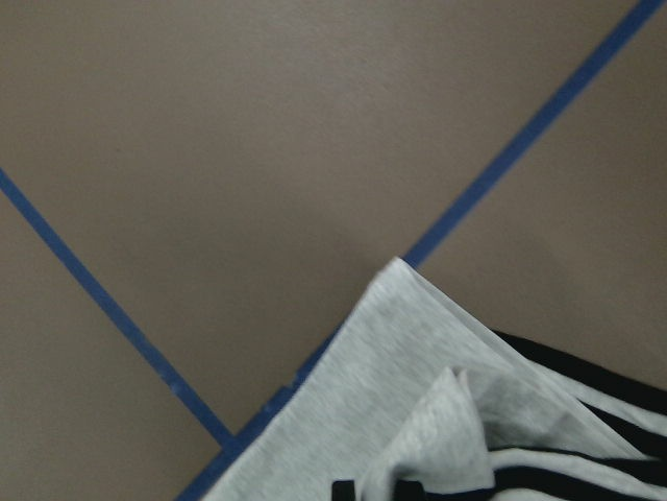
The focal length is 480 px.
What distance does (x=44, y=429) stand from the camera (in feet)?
1.01

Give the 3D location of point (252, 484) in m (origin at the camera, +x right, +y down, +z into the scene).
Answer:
(-0.045, 0.128, 0.261)

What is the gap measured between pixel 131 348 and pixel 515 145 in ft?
0.84

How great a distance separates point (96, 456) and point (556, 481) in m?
0.26

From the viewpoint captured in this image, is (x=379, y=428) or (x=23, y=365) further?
(x=23, y=365)

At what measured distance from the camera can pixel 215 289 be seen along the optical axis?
0.29 metres

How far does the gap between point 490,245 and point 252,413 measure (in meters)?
0.16

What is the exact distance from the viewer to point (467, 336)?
24.0cm

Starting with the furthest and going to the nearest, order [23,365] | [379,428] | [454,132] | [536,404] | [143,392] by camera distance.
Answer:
[23,365], [143,392], [454,132], [379,428], [536,404]

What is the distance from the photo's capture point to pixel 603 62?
255mm

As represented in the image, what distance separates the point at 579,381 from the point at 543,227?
0.08 metres

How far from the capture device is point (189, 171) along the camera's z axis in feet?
1.00

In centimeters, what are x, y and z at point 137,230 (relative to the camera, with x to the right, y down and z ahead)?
(-12.6, -1.2, 30.8)

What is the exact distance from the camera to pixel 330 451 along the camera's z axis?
253mm

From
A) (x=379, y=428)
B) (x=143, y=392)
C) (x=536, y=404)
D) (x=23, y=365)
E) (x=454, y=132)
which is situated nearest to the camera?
(x=536, y=404)

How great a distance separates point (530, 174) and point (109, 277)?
261 millimetres

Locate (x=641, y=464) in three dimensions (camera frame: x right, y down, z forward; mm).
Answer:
(141, 99, 220)

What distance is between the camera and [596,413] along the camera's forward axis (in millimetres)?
233

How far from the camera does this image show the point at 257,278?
0.942 ft

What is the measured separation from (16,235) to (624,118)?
38.0 centimetres

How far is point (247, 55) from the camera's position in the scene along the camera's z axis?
0.30m

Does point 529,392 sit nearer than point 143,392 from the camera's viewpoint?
Yes
